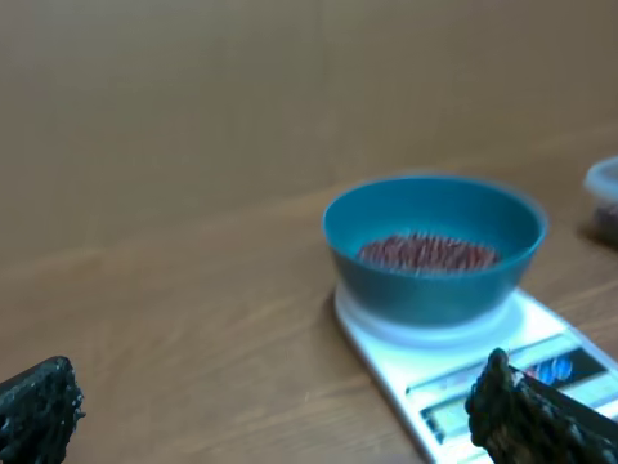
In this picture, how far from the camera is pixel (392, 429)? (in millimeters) 288 mm.
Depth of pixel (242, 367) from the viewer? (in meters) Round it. 0.35 m.
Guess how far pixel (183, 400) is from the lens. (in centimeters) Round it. 32 cm.
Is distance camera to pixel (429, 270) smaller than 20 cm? No.
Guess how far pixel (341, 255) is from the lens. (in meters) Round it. 0.31 m.
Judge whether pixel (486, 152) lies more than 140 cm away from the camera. No.
